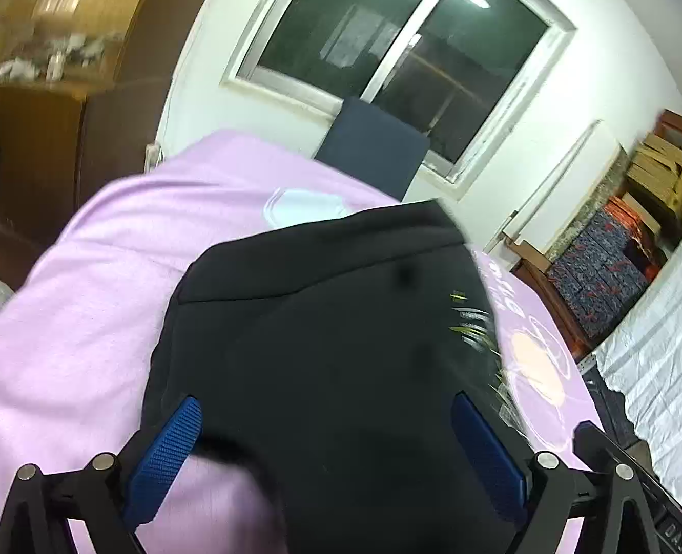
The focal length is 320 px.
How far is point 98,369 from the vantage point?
11.8 centimetres

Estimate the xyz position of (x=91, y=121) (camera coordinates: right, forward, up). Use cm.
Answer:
(-72.5, 63.4, 49.0)

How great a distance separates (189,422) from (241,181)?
29.7 centimetres

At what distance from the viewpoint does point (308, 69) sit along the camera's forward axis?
116.8 cm

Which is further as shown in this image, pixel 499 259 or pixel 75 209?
pixel 499 259

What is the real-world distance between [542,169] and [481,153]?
31.9 cm

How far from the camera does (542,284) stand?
1315mm

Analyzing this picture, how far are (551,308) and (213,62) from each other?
5.899 ft

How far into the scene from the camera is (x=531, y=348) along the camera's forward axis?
437 millimetres

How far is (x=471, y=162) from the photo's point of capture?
1328 millimetres

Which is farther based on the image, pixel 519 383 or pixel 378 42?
pixel 378 42

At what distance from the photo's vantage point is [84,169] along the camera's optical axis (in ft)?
2.352

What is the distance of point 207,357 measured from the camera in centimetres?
15.1

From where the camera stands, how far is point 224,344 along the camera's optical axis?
15.9 cm

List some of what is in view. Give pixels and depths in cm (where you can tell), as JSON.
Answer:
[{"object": "white sheet", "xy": [674, 316]}, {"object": "lilac tablecloth", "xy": [69, 346], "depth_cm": 11.4}, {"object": "window", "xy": [403, 55]}, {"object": "black garment", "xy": [341, 367]}]

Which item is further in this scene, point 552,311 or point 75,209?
point 552,311

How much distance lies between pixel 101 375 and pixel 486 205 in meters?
1.555

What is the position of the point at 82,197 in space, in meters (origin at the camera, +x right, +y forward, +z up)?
(-0.850, 0.764, 0.292)
